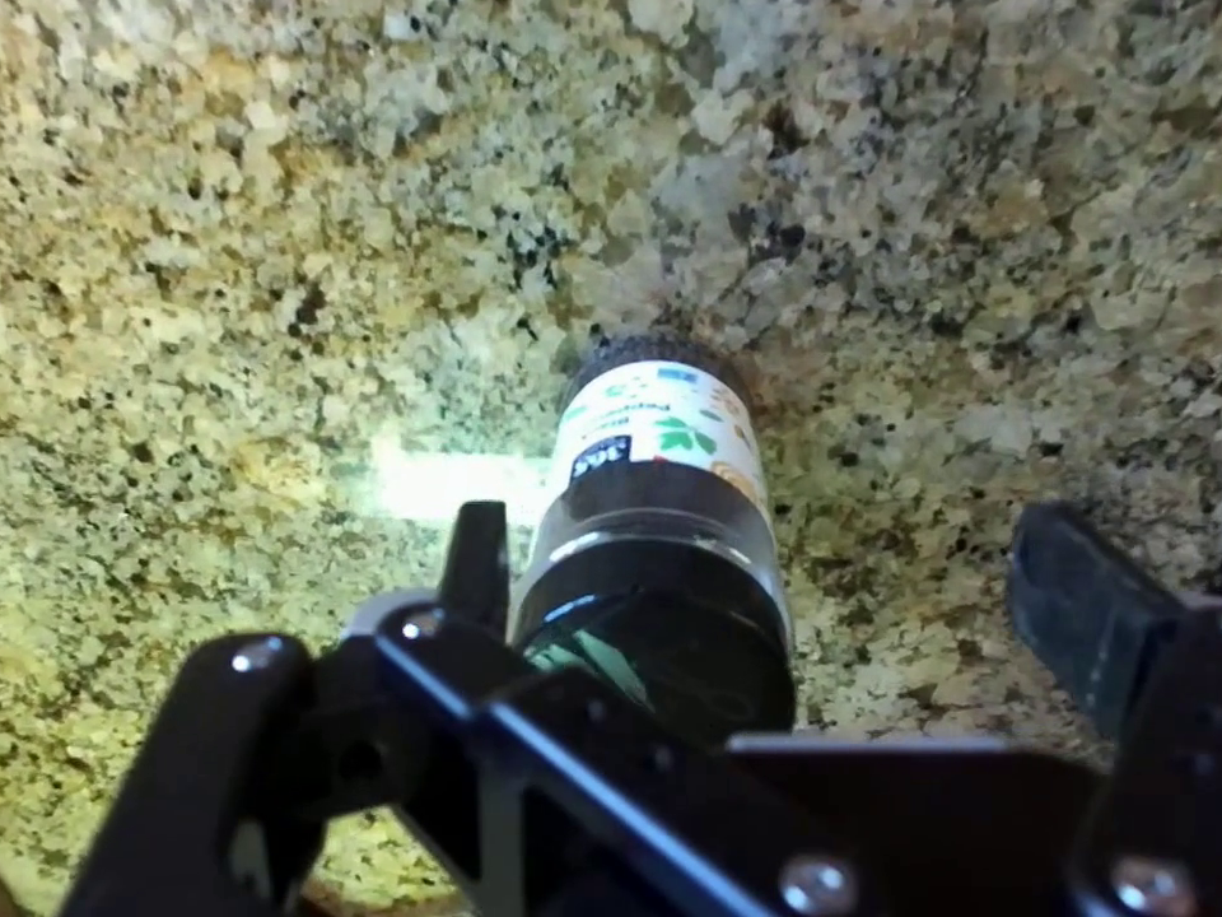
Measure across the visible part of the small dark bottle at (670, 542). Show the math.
Physical size ≈ 6.1 cm
Endpoints: (528, 568), (769, 524)
Size in the image = √((769 - 528)² + (568 - 524)²) = 245 px
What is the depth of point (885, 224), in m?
0.299
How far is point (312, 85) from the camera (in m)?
0.292
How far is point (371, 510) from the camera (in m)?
0.366
